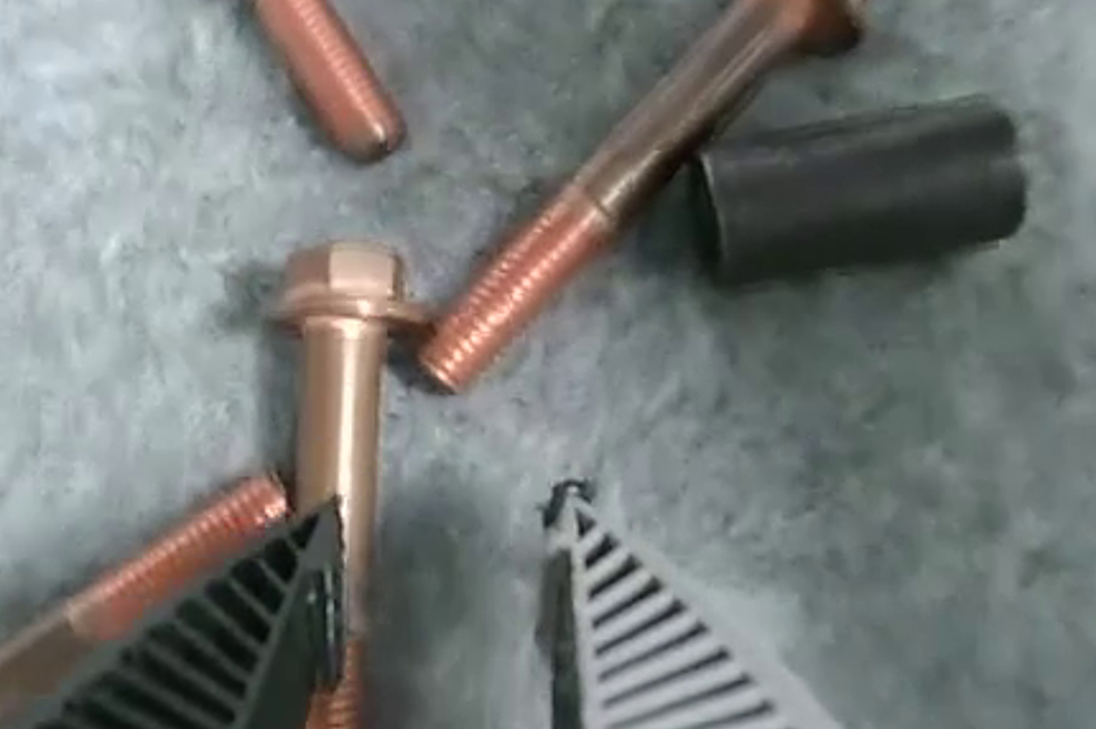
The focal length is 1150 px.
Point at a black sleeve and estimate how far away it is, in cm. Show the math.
Location: (865, 189)
Edges: (847, 115), (867, 267)
Size in the image = √((867 − 847)² + (267 − 115)²) = 153 px
True size ≈ 1.8 cm
Distance = focal length × true size ÷ size in the image = 1150 × 1.8 ÷ 153 = 13.5 cm
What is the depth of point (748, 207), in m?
0.14
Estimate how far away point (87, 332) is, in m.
0.16
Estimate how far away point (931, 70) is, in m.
0.15
